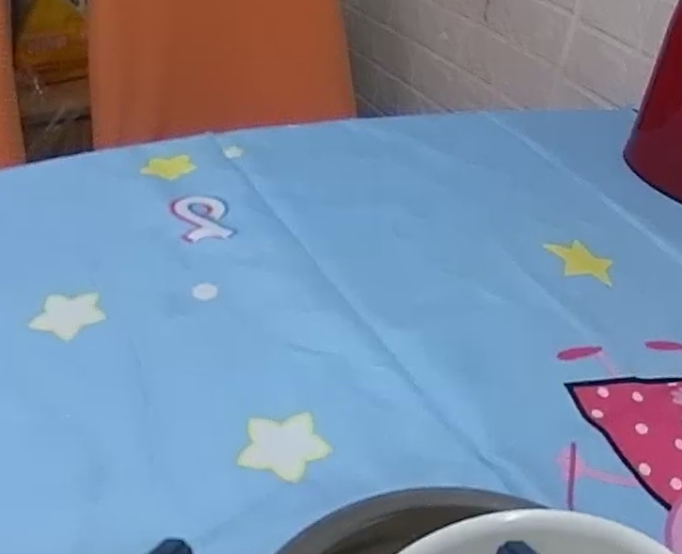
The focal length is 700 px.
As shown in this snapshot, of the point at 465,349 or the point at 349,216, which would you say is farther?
the point at 349,216

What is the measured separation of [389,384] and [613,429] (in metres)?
0.113

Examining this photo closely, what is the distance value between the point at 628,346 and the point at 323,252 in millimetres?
186

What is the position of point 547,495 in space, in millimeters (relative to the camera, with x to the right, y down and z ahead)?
(89, 92, 281)

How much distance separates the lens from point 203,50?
907 mm

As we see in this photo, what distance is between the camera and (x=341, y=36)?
100.3 centimetres

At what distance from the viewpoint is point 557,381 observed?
0.344 meters

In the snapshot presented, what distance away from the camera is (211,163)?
0.484m

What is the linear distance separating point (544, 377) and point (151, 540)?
21.0 centimetres

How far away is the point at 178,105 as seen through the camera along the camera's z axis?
90.6 centimetres

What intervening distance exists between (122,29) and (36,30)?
35.2cm

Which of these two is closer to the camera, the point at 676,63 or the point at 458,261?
the point at 458,261

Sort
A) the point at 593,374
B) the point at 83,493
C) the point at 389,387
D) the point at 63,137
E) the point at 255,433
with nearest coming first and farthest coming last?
the point at 83,493
the point at 255,433
the point at 389,387
the point at 593,374
the point at 63,137

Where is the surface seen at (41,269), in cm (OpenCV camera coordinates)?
(-16.6, -0.8, 36.6)

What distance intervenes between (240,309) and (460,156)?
0.877 feet

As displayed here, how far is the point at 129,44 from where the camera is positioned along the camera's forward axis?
0.851 meters

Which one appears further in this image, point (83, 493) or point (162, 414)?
point (162, 414)

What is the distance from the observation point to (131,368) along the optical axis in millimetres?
314

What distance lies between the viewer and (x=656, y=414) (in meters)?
0.333

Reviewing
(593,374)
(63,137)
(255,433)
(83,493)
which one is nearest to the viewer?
(83,493)

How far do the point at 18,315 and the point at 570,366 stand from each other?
291mm

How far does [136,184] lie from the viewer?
451 millimetres

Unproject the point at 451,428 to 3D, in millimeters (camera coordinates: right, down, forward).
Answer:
(50, 68, 307)
